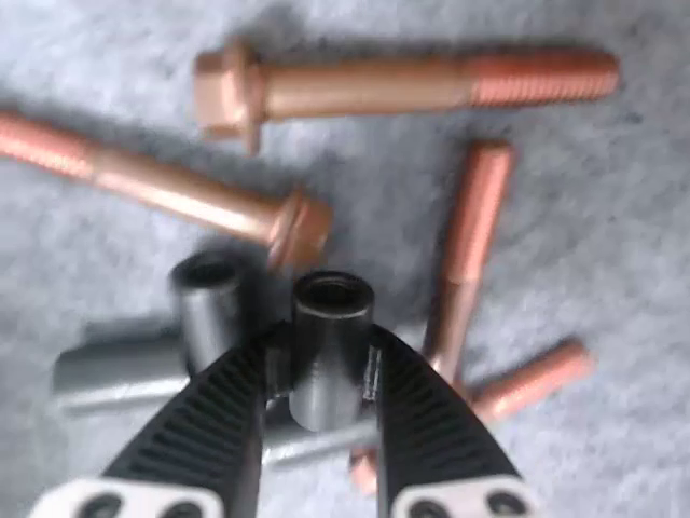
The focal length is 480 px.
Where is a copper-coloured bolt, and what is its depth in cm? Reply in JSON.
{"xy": [243, 94], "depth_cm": 8.0}
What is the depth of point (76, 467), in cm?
15.9
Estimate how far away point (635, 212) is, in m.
0.112
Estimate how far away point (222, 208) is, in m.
0.098
